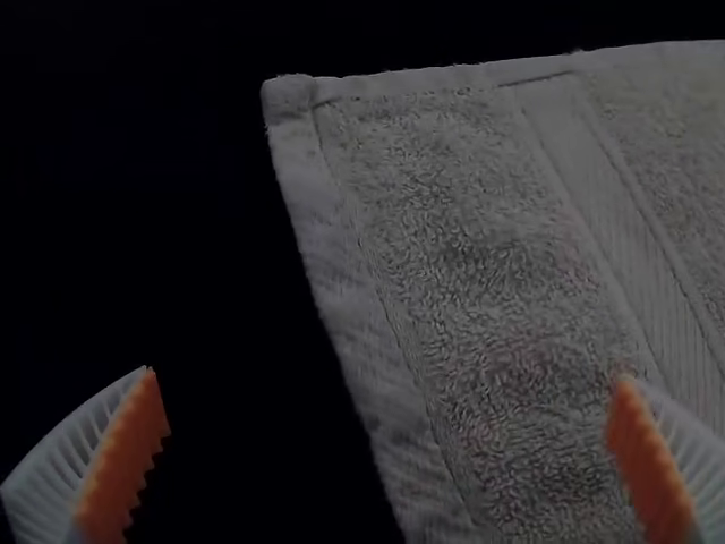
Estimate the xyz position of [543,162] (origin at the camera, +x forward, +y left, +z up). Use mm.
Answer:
(156, -40, 31)

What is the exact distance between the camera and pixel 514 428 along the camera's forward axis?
12.5 cm

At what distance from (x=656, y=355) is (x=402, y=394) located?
0.200ft

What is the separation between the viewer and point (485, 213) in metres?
0.147

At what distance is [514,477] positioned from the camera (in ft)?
0.392

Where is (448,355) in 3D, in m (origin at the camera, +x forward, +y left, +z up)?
(0.130, -0.012, -0.015)

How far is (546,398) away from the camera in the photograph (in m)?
0.128

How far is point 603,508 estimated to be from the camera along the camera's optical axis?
0.385 feet

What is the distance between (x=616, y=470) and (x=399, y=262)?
6.7 centimetres

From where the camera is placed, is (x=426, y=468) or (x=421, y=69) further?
(x=421, y=69)

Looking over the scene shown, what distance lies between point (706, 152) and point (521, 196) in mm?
70

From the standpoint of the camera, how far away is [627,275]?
0.143m

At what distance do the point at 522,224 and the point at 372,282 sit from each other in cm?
4.0

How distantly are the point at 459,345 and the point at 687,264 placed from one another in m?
0.067

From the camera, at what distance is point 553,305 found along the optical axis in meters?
0.138

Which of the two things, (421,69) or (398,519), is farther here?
(421,69)

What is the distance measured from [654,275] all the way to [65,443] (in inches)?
5.33

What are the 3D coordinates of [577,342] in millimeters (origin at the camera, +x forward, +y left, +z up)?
(134, -42, -13)

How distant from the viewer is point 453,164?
0.153 metres

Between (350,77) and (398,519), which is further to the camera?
(350,77)

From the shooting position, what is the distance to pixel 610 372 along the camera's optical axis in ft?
0.432
